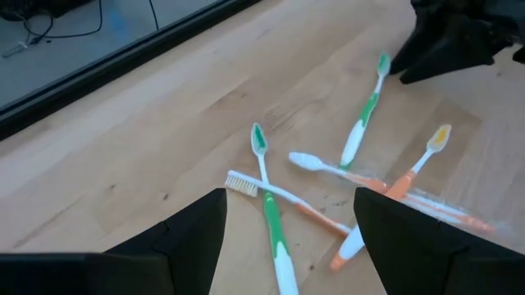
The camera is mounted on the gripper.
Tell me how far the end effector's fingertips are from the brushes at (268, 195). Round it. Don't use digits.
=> thirteen centimetres
